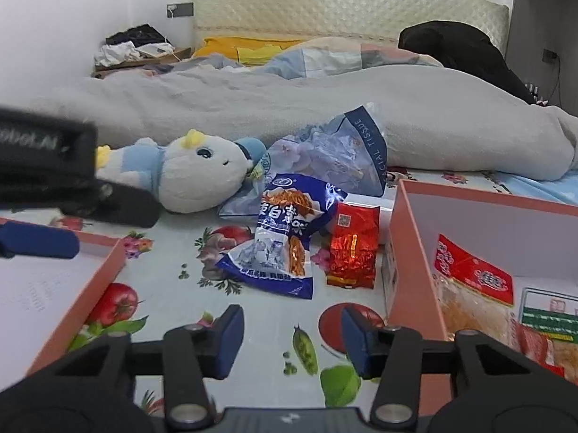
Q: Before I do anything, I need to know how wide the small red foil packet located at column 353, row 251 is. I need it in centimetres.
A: 5.6 cm
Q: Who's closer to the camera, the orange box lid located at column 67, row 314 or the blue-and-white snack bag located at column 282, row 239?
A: the orange box lid
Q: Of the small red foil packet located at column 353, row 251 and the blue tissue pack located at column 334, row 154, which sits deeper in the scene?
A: the blue tissue pack
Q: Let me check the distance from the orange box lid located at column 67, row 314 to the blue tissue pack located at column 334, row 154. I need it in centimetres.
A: 38.2 cm
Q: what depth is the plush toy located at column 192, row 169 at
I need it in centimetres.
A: 42.8 cm
